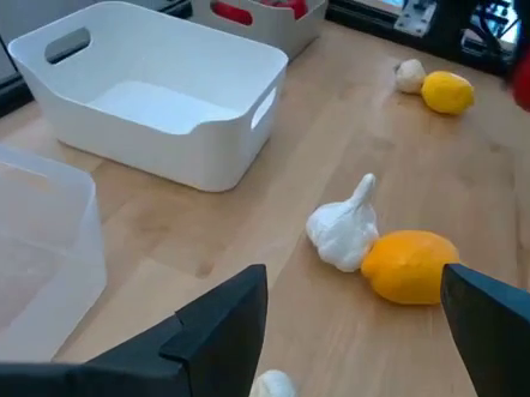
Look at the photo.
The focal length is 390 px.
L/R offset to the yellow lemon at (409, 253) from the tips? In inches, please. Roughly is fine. right by 2
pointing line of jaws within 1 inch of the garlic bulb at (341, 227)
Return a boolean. False
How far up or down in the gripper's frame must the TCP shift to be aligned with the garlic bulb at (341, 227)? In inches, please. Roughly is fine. down by 2
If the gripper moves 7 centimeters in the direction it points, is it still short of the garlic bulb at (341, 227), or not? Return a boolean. True
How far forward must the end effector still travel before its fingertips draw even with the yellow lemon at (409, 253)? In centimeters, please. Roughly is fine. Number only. 15
